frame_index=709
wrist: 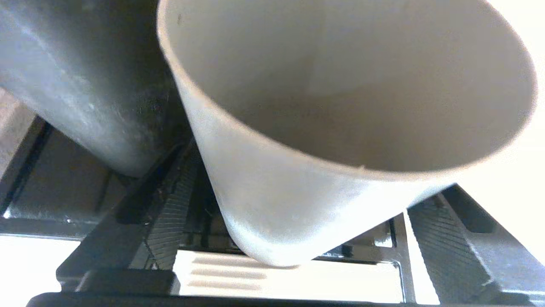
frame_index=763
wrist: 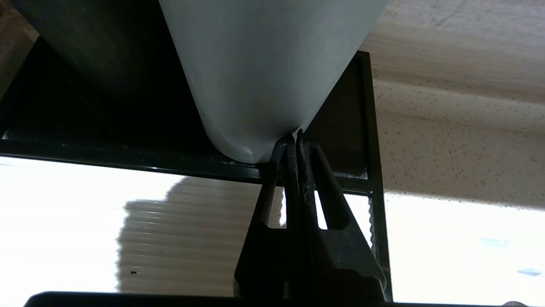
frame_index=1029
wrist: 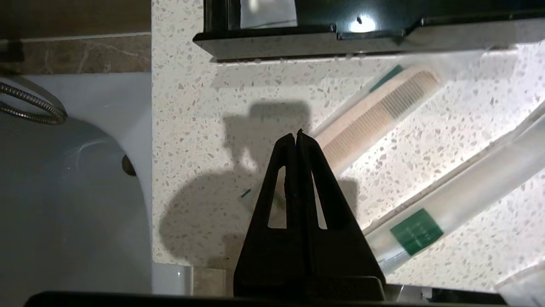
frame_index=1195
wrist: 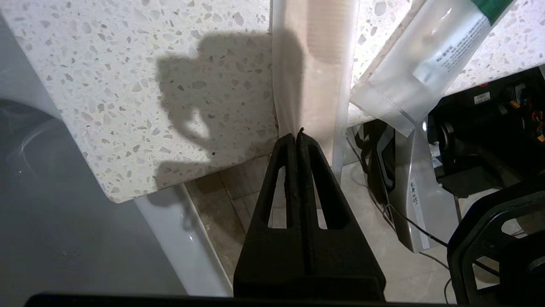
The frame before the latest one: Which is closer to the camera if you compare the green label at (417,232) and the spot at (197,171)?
the green label at (417,232)
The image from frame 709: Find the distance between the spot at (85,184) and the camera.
16.2 centimeters
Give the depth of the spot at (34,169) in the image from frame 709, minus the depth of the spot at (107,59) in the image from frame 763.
4.1 centimeters
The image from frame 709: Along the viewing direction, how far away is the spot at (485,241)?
7.1 centimeters
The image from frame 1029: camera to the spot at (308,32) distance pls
16.3 centimeters
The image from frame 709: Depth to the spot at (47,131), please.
17.0 centimeters
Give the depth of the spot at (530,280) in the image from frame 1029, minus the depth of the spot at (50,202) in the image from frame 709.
3.1 centimeters
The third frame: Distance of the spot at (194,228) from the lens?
23.1 centimeters
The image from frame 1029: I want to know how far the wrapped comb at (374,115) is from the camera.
19.9 centimeters
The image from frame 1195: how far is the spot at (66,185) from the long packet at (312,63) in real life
96.1 centimeters
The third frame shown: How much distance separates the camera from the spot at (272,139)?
21.6 centimeters
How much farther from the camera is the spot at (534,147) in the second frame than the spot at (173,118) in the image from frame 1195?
14.4 centimeters
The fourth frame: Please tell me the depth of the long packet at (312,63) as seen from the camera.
12.6 centimeters
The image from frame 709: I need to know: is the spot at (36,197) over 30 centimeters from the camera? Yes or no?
no
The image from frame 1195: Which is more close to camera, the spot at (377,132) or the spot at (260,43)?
the spot at (260,43)
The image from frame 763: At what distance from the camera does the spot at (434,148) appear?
26.8 centimeters
